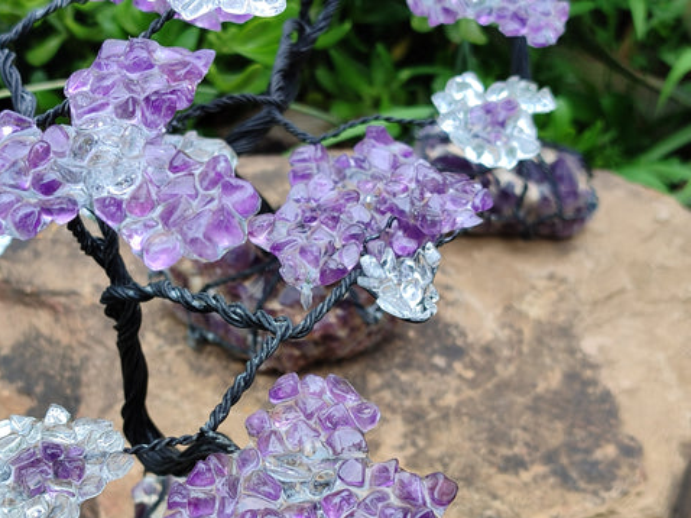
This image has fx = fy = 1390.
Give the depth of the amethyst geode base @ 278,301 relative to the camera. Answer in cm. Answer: about 40.1 cm
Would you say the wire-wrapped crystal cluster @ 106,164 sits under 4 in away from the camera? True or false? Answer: false
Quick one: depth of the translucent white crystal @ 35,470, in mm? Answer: about 280 mm
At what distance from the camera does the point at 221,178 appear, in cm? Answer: about 27.4 cm
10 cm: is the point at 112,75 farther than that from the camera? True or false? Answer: true
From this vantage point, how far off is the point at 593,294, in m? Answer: about 0.464 m
